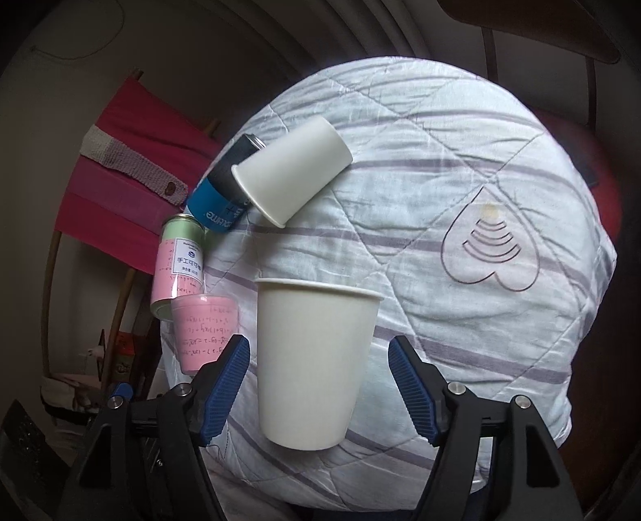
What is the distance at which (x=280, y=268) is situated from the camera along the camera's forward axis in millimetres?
220

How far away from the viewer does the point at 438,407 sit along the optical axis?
2.51 inches

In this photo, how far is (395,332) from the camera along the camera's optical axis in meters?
0.143

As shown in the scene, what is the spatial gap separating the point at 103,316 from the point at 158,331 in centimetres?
47.6

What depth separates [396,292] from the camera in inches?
5.98

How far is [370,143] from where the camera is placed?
0.210m

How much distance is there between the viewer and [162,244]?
28.1 centimetres

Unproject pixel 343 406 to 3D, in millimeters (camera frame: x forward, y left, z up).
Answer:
(115, -12, -76)

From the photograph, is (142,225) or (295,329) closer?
(295,329)

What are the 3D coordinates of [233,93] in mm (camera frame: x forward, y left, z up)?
(1056, 449, 886)

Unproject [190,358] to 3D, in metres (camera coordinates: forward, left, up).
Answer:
(0.178, 0.108, -0.080)

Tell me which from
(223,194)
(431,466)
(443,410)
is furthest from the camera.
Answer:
(223,194)

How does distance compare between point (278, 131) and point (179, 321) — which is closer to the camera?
point (179, 321)

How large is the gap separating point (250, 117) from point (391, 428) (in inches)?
56.64

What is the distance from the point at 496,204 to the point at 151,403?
204 mm

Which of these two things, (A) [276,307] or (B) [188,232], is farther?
(B) [188,232]

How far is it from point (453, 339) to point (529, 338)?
0.046 m

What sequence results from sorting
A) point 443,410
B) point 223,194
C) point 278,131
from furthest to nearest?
point 278,131 → point 223,194 → point 443,410

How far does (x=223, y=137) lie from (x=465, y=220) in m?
1.328

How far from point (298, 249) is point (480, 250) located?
0.470 feet

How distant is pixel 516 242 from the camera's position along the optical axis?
0.377 feet

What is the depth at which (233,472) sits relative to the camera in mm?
171

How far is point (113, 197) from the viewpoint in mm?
768
